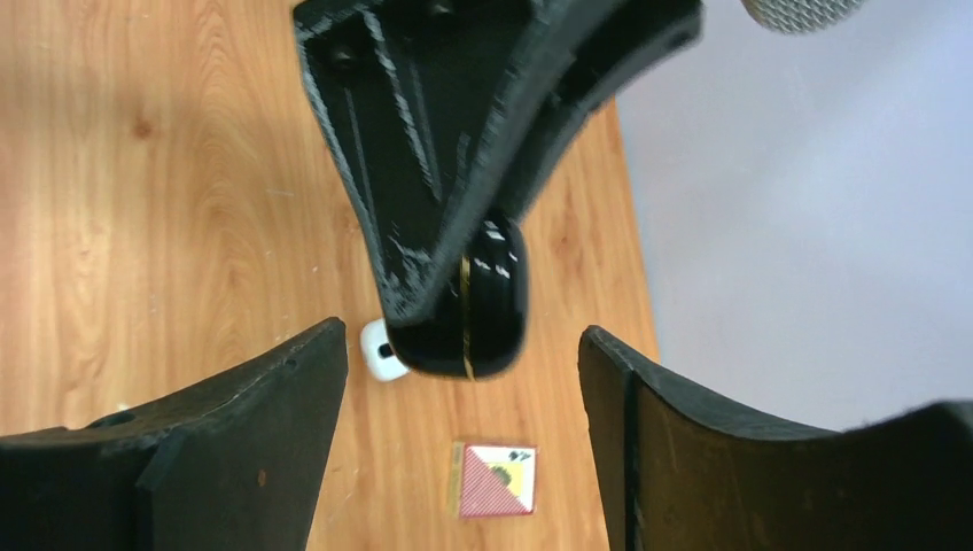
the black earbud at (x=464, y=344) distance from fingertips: 0.010 m
